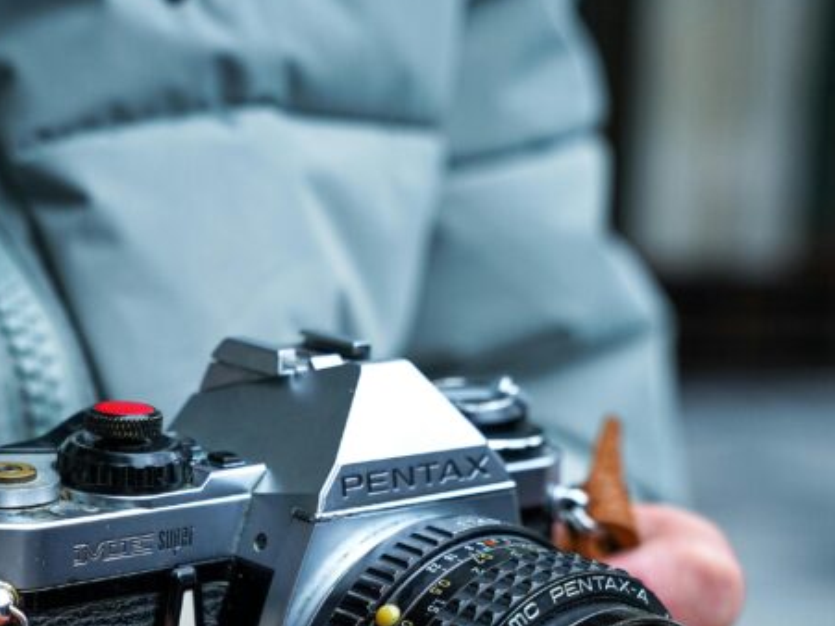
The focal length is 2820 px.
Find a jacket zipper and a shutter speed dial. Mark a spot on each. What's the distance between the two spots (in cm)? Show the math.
Jacket zipper: at (36, 413), depth ~ 51.5 cm
Shutter speed dial: at (128, 452), depth ~ 48.1 cm
Gap across the image ~ 2.2 cm
Depth gap = 51.5 - 48.1 = 3.4 cm
Total distance = sqrt(gap across the image**2 + depth gap**2) = sqrt(2.2**2 + 3.4**2) = 4.0 cm
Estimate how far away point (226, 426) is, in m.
0.517
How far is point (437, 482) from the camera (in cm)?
52.3
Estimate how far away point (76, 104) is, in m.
0.521
